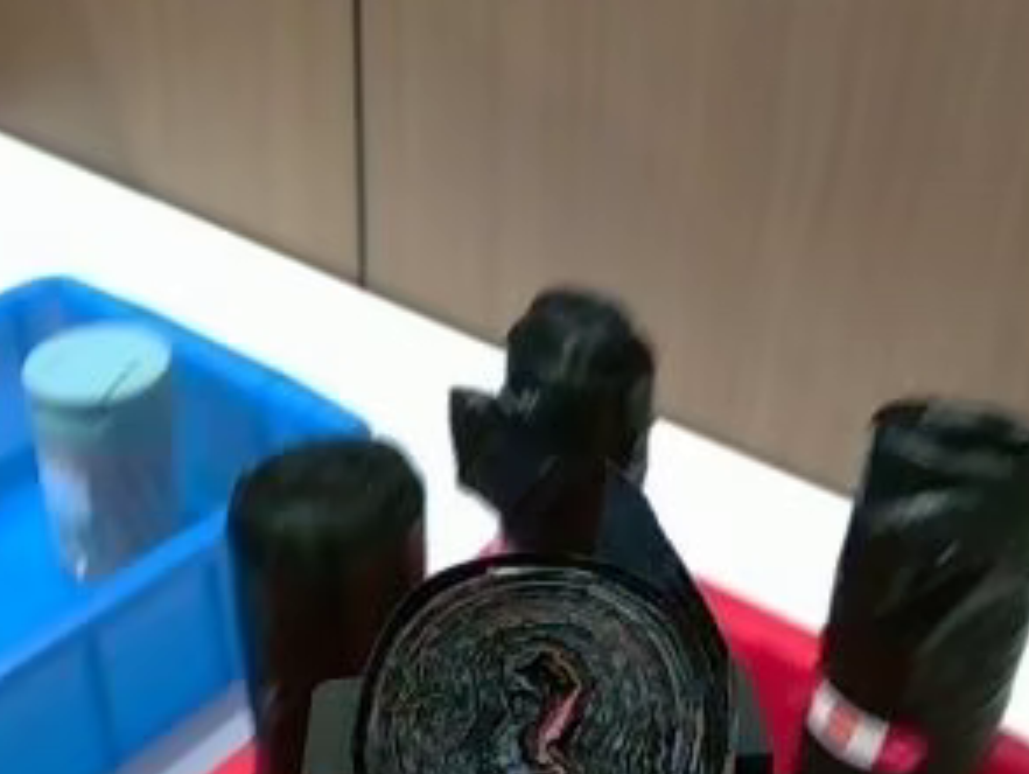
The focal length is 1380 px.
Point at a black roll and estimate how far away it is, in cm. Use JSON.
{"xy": [964, 495], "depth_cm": 29.2}
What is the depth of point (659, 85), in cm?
53.1
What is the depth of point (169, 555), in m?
0.40
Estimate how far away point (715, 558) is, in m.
0.52
